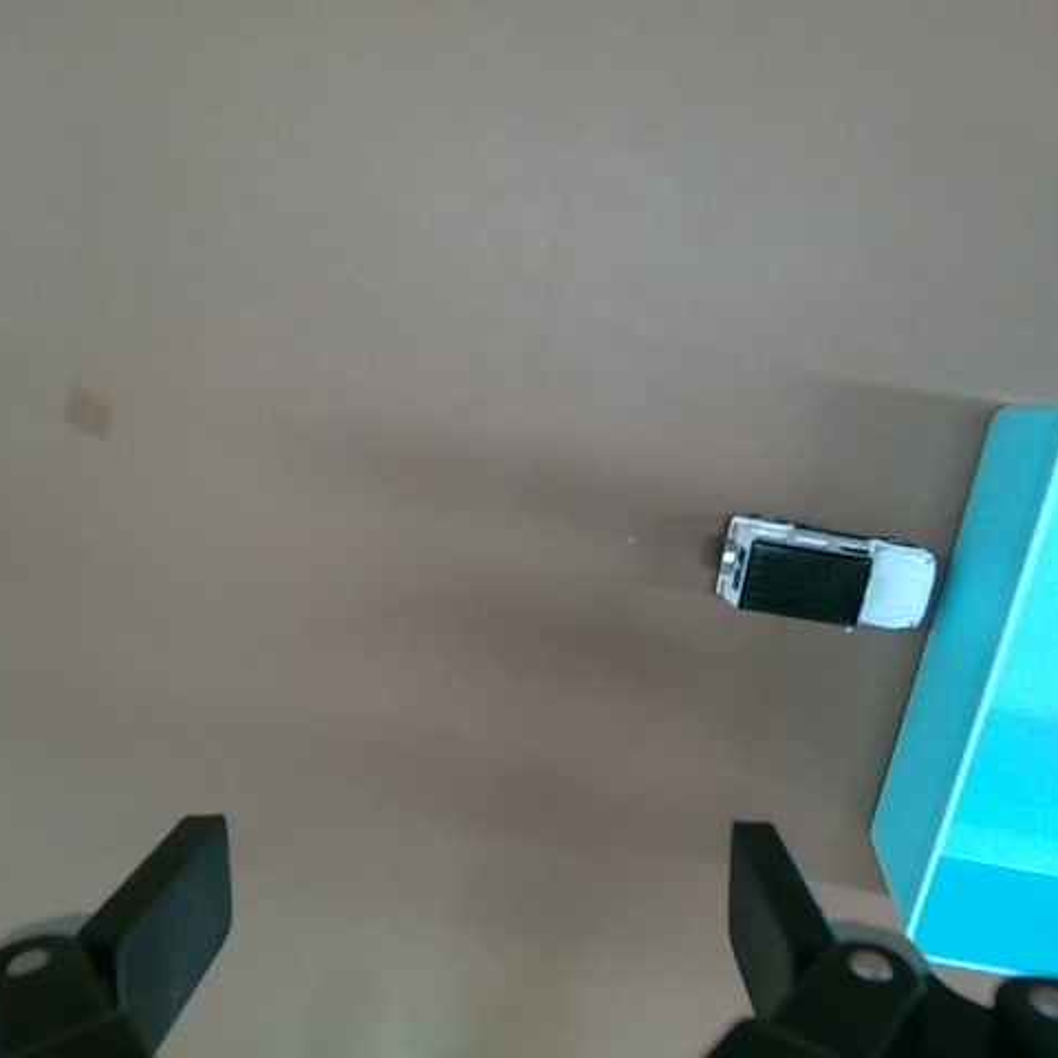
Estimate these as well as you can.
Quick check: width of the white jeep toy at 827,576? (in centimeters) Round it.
~5cm

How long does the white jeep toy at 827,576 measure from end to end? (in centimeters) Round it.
~13cm

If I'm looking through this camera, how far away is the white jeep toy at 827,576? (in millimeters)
~479mm

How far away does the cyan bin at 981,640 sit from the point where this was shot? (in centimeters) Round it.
~45cm

